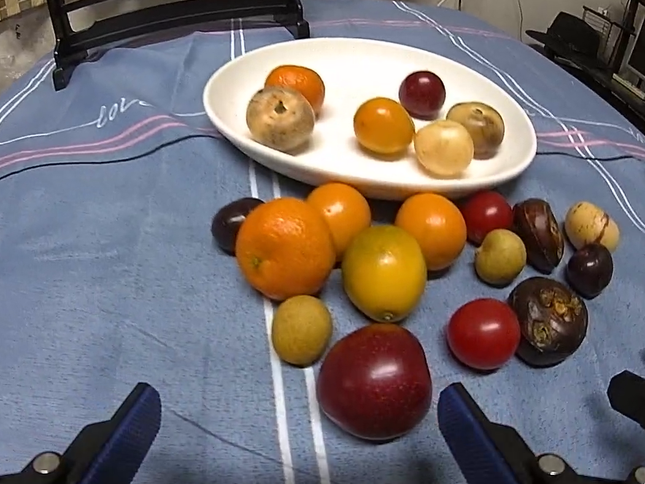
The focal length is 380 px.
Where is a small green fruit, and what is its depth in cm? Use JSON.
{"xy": [301, 330], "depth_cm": 14.4}
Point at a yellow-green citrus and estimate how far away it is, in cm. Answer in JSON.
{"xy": [383, 271], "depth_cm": 14.8}
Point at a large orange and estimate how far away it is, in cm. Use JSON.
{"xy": [286, 248], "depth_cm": 15.0}
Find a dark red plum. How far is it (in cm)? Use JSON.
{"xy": [374, 379], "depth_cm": 11.8}
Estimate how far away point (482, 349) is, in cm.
13.7
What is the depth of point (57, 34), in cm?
36.0
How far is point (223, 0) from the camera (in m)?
0.422
